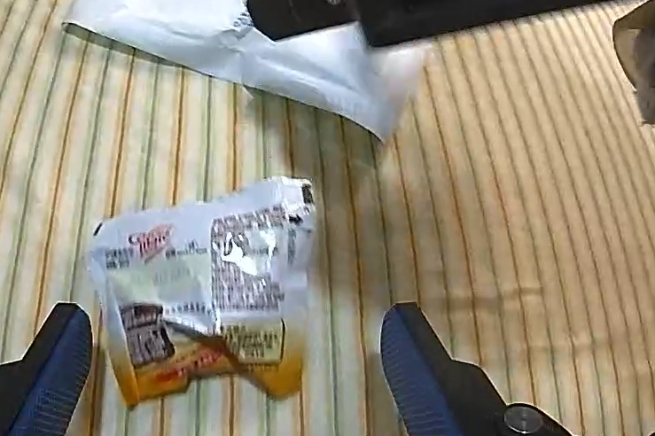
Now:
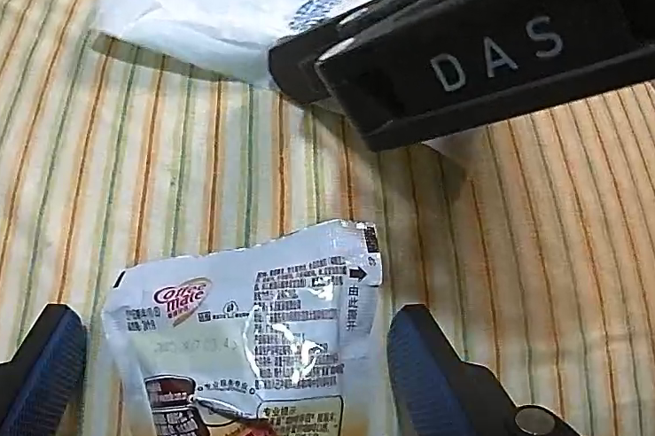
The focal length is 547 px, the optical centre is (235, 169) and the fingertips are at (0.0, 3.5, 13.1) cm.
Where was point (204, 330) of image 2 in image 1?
[170, 265]
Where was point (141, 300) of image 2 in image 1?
[117, 243]
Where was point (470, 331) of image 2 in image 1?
[394, 279]
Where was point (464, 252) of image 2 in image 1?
[390, 210]
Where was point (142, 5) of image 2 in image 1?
[114, 4]
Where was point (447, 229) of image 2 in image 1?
[375, 191]
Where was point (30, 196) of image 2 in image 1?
[21, 159]
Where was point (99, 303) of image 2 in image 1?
[81, 247]
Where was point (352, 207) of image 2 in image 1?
[293, 170]
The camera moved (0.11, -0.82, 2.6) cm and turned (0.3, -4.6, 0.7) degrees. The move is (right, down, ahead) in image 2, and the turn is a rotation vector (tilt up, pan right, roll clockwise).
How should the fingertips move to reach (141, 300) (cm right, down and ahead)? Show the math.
In image 1: (117, 243)
Lens distortion: small
Corrected for the turn = (117, 243) rotated by (-0.3, 4.6, -0.7) degrees = (163, 246)
Disparity in y = 246 - 300 = -54 px
Pixels from centre = 246 - 169 = 77 px
Depth = (focal length * move down - pixels from centre * move ahead) / disparity = (547 * (-0.82) - 77 * 2.6) / (-54) = (-448.54 - 200.2) / (-54) = -648.74 / (-54) = 12.0 cm
Right of the camera = (x - centre x) * depth / focal length = (141 - 235) * 12.0 / 547 = -2.1 cm
Down from the camera = (y - centre y) * depth / focal length = (300 - 169) * 12.0 / 547 = 2.9 cm
From the fingertips = (right, down, depth) - fingertips = (-2.1, 2.9, 12.0) - (0.0, 3.5, 13.1) = (-2.1, -0.6, -1.1) cm
If I closed now, would that point be between the fingertips? maybe
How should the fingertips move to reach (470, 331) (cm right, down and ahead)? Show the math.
In image 1: (394, 279)
Lens distortion: too large to triangulate
Depth by eye ≈ 11.9 cm
Right of the camera ≈ 5.6 cm
Down from the camera ≈ 3.9 cm
From the fingertips = (right, down, depth) - fingertips = (5.6, 3.9, 11.9) - (0.0, 3.5, 13.1) = (5.6, 0.4, -1.2) cm
If I closed now, would that point be between the fingertips? no
